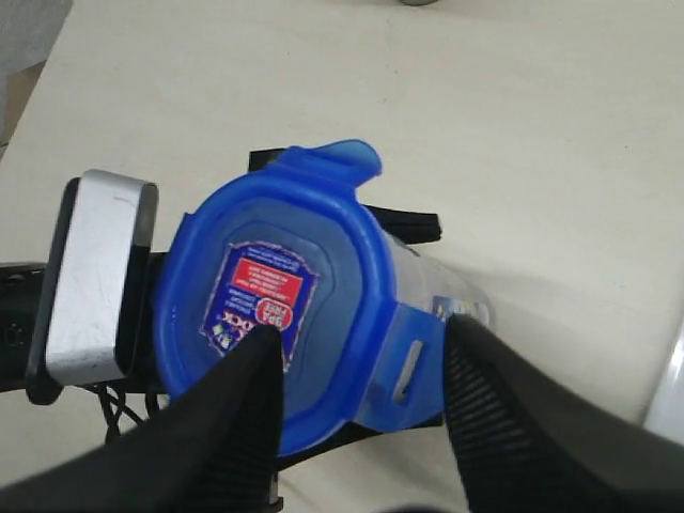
Query: Depth of the lid at (x=322, y=246) from the viewer?
Result: approx. 14.5cm
Query: what depth is point (x=289, y=470) at
Result: approx. 34.5cm
Query: Out of point (x=488, y=492) and point (x=115, y=113), which one is the farther away?
Result: point (x=115, y=113)
Query: Tell me the distance from the viewpoint to point (x=511, y=170).
Result: approx. 32.8cm
Query: Need the farther of point (x=523, y=343) and point (x=148, y=190) from the camera.
Result: point (x=523, y=343)
Query: Need depth of point (x=141, y=126) from the camera.
Result: approx. 49.9cm
